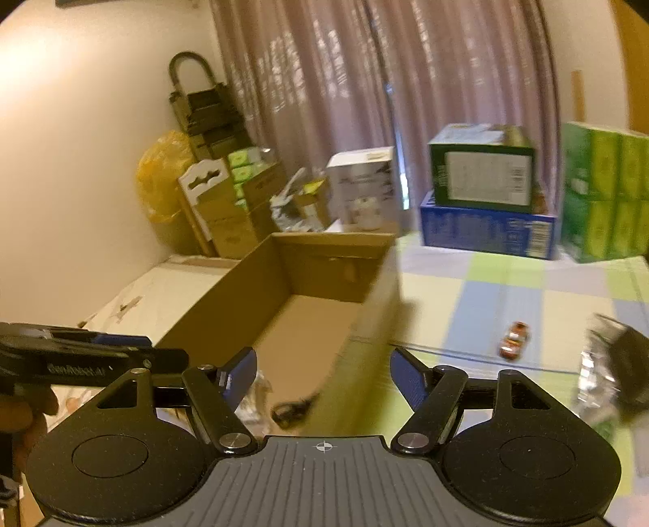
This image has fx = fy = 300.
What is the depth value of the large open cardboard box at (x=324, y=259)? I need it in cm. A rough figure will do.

48 centimetres

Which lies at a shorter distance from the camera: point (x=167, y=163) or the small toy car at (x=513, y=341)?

the small toy car at (x=513, y=341)

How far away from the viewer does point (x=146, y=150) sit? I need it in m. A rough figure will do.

1.38 metres

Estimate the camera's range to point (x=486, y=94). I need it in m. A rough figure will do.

1.08 metres

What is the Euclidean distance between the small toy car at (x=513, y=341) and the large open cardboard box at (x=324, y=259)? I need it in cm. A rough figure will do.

31 centimetres

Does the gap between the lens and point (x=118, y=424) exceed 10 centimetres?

no

